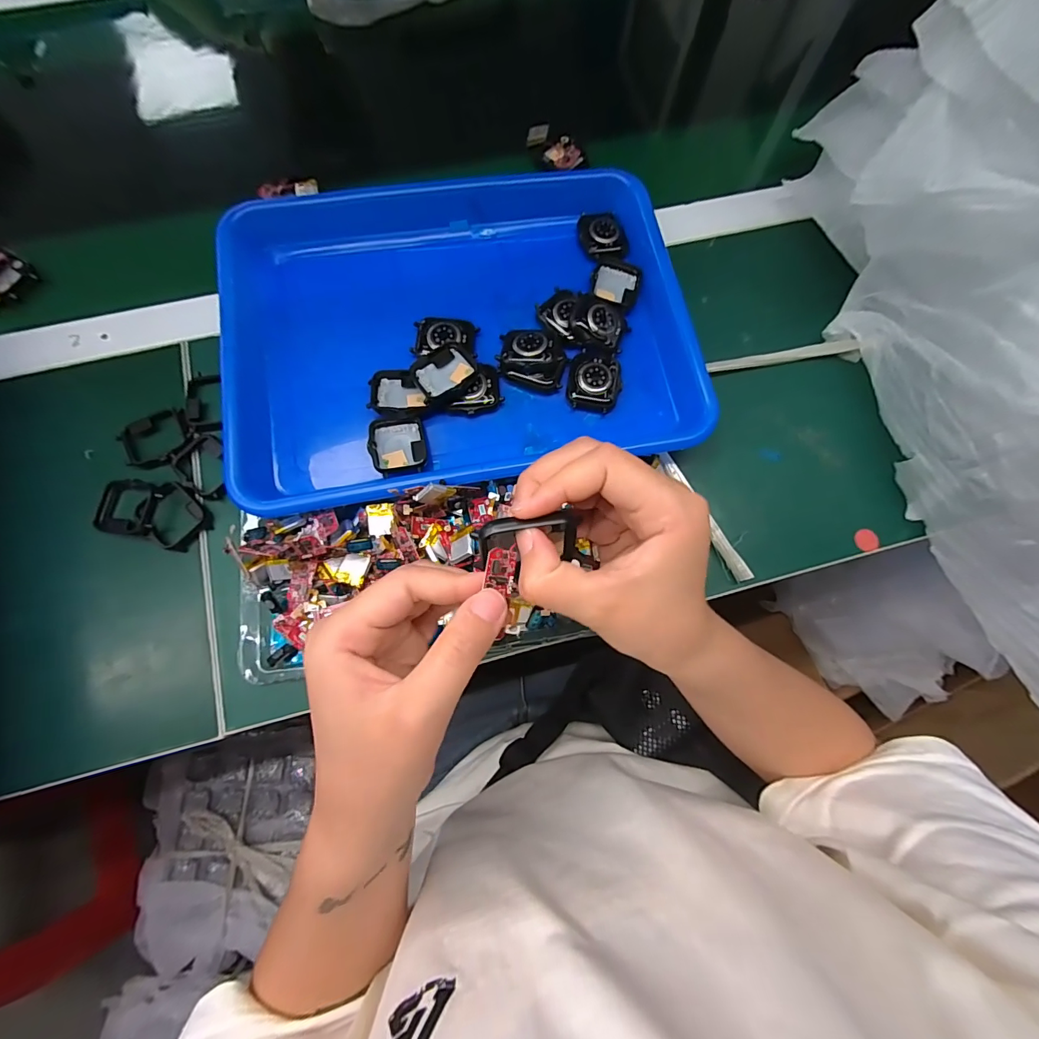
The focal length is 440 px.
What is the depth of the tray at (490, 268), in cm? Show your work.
Endpoints: (222, 367), (682, 290)
True size ~ 34.1 cm
Apparent size = sqrt((682 - 222)**2 + (367 - 290)**2) = 466 px
Depth = focal length * true size / apparent size = 440 * 34.1 / 466 = 32.2 cm
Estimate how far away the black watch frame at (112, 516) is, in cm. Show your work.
Endpoints: (96, 509), (156, 508)
True size ~ 4.1 cm
Apparent size = sqrt((156 - 96)**2 + (509 - 508)**2) = 60 px
Depth = focal length * true size / apparent size = 440 * 4.1 / 60 = 30.1 cm
